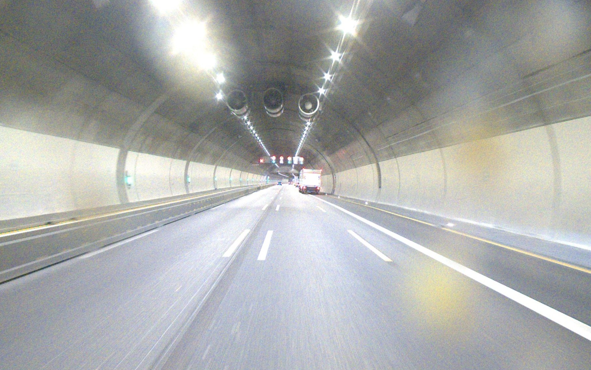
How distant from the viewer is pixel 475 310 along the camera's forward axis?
6.46 metres

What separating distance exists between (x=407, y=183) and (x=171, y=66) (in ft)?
49.7

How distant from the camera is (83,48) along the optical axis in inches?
740

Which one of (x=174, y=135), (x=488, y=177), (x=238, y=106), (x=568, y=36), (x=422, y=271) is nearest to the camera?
(x=422, y=271)

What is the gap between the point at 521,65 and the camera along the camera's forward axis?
14.0 meters

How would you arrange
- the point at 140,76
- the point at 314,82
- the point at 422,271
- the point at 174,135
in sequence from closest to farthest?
the point at 422,271 → the point at 140,76 → the point at 314,82 → the point at 174,135

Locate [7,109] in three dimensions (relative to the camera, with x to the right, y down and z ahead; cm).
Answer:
(-934, -232, 1735)

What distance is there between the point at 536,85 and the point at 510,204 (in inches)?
174

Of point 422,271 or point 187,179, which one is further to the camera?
point 187,179

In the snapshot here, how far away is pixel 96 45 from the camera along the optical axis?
63.3ft

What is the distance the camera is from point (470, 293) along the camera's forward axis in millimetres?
7402

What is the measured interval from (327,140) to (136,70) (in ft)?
126

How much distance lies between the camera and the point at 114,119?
26.7 metres

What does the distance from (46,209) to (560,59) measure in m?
18.3

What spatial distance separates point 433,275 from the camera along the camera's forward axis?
8947 millimetres

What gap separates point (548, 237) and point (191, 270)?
10083 millimetres

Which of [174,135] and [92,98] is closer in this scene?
[92,98]

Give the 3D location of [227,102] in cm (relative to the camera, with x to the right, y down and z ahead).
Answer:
(-469, -544, 3691)

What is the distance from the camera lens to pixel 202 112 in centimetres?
4097

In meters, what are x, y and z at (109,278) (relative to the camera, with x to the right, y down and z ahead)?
(-2.85, 1.37, 8.20)

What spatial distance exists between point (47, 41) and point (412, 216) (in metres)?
15.8

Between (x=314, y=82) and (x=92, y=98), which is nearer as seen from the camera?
(x=92, y=98)

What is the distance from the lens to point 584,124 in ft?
41.4
